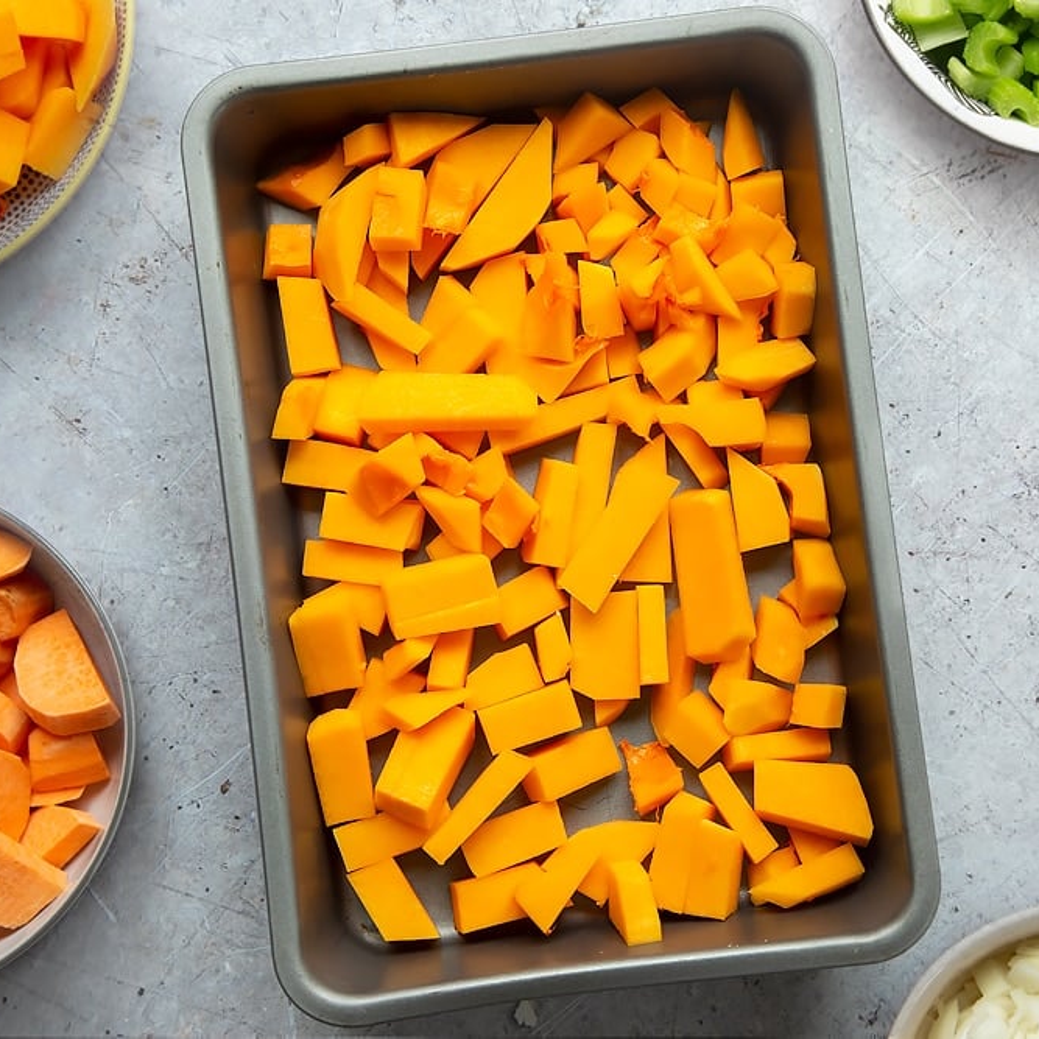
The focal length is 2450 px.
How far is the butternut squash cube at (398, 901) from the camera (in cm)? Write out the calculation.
Endpoints: (368, 865), (414, 941)
Physical span: about 3.1 cm
Span in the image = sqrt((414 - 368)^2 + (941 - 865)^2) = 89 px
Distance from the camera = focal length * physical span / span in the image = 2450 * 3.1 / 89 = 85.3 cm
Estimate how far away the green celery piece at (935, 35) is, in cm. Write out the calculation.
Endpoints: (913, 41), (965, 24)
Physical span: about 1.9 cm
Span in the image = sqrt((965 - 913)^2 + (41 - 24)^2) = 55 px
Distance from the camera = focal length * physical span / span in the image = 2450 * 1.9 / 55 = 84.6 cm
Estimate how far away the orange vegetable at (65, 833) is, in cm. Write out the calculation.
Endpoints: (31, 812), (84, 847)
Physical span: about 2.2 cm
Span in the image = sqrt((84 - 31)^2 + (847 - 812)^2) = 64 px
Distance from the camera = focal length * physical span / span in the image = 2450 * 2.2 / 64 = 84.2 cm
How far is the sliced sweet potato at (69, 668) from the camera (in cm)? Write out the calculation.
Endpoints: (32, 624), (87, 733)
Physical span: about 4.2 cm
Span in the image = sqrt((87 - 32)^2 + (733 - 624)^2) = 122 px
Distance from the camera = focal length * physical span / span in the image = 2450 * 4.2 / 122 = 84.3 cm
